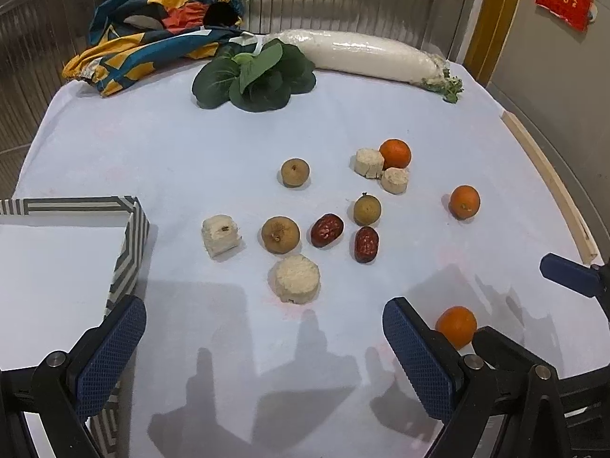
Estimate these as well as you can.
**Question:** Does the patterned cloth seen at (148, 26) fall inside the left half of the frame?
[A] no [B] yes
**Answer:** B

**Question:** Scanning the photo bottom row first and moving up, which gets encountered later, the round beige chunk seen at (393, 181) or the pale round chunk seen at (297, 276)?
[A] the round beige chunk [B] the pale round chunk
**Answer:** A

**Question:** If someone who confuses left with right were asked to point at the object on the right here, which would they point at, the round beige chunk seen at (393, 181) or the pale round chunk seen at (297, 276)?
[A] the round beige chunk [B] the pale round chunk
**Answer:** B

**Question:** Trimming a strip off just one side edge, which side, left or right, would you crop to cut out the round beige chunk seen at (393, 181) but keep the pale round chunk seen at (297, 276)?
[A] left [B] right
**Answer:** B

